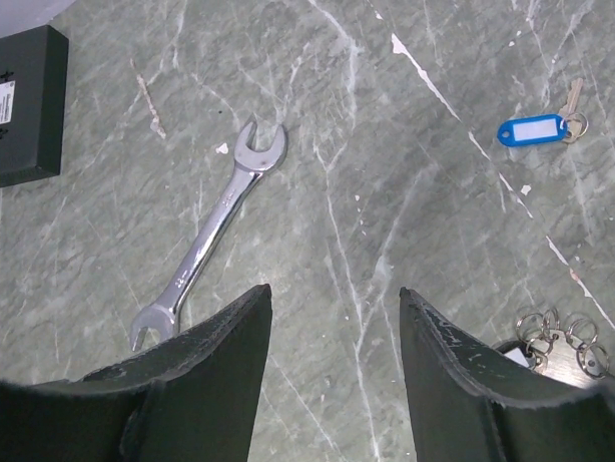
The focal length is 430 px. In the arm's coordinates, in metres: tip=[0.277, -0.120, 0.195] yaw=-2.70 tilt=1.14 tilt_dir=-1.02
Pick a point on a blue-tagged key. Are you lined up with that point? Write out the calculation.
Blue-tagged key: pixel (540, 129)
Spot straight below the gripper: (401, 324)
Gap right in the image ≈ 0.106 m
Gap up in the image ≈ 0.141 m
Image right, in the arm's axes = (cos(yaw), sin(yaw)) = (cos(-2.70), sin(-2.70)) = (-0.904, -0.427)
Image up, in the arm's axes = (-sin(yaw), cos(yaw)) = (0.427, -0.904)
Move = gap right * image right + gap up * image up = 0.106 * (-0.904, -0.427) + 0.141 * (0.427, -0.904) = (-0.036, -0.173) m
Goal = tip + move = (0.277, -0.120) + (-0.036, -0.173) = (0.241, -0.293) m
Length of the move = sqrt((-0.036)^2 + (-0.173)^2) = 0.177 m
Lined up (within 0.02 m)? 0.177 >= 0.02, so no
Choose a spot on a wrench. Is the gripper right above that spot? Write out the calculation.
Wrench: pixel (157, 318)
Spot straight below the gripper: (401, 324)
Gap right in the image ≈ -0.209 m
Gap up in the image ≈ 0.005 m
Image right, in the arm's axes = (cos(yaw), sin(yaw)) = (cos(-2.70), sin(-2.70)) = (-0.904, -0.427)
Image up, in the arm's axes = (-sin(yaw), cos(yaw)) = (0.427, -0.904)
Move = gap right * image right + gap up * image up = -0.209 * (-0.904, -0.427) + 0.005 * (0.427, -0.904) = (0.191, 0.085) m
Goal = tip + move = (0.277, -0.120) + (0.191, 0.085) = (0.468, -0.035) m
Length of the move = sqrt(0.191^2 + 0.085^2) = 0.209 m
Lined up (within 0.02 m)? 0.209 >= 0.02, so no
